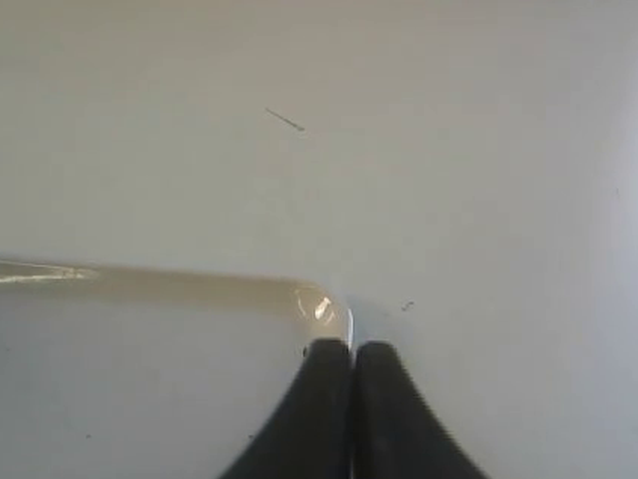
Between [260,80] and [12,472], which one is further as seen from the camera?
[260,80]

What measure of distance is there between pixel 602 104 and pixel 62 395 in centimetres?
40.1

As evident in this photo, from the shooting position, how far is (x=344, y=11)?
660 mm

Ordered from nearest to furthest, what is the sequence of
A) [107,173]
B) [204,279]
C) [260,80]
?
[204,279], [107,173], [260,80]

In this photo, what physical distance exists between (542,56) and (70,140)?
364mm

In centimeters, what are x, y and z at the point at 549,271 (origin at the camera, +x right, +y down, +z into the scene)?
(12.0, 1.7, 38.4)

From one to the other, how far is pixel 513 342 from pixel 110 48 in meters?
0.411

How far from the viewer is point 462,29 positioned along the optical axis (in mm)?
629

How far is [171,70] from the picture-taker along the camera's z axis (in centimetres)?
56.9

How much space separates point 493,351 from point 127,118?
0.303m

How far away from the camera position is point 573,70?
566mm

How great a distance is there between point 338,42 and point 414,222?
0.247 m

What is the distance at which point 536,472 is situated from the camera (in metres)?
0.294

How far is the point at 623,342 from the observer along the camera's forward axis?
34.6 centimetres

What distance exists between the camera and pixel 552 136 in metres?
0.489

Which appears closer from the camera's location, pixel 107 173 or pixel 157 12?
pixel 107 173

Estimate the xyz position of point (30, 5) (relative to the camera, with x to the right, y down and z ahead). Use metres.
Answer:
(-0.256, -0.209, 0.667)

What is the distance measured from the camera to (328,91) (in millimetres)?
542

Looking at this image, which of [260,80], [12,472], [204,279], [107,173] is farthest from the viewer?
[260,80]

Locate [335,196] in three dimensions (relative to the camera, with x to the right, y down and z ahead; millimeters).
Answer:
(10, -25, 439)

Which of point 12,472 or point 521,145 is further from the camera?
point 521,145

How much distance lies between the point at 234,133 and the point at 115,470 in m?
0.254

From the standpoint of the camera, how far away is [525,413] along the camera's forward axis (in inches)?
12.44
